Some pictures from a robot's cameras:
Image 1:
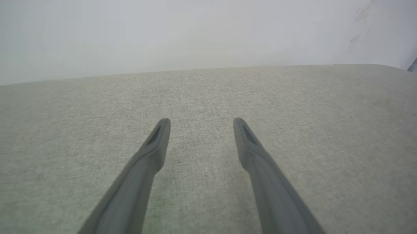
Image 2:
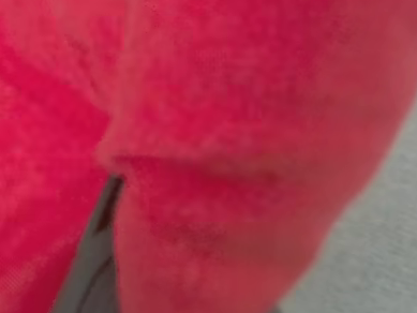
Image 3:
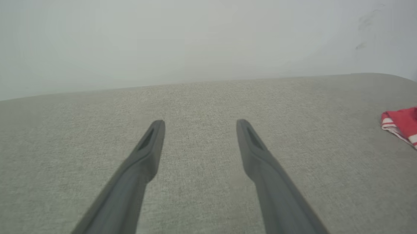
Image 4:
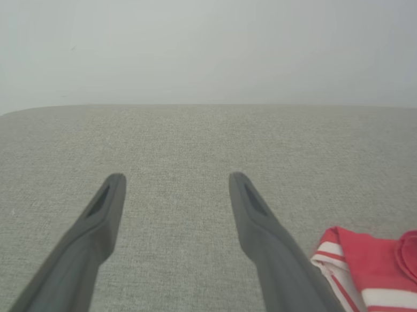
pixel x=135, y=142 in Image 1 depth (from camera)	6 inches
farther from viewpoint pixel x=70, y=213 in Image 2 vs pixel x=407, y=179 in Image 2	Pixel x=407, y=179 in Image 2
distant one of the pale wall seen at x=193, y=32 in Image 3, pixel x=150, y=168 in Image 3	The pale wall seen at x=193, y=32 in Image 3
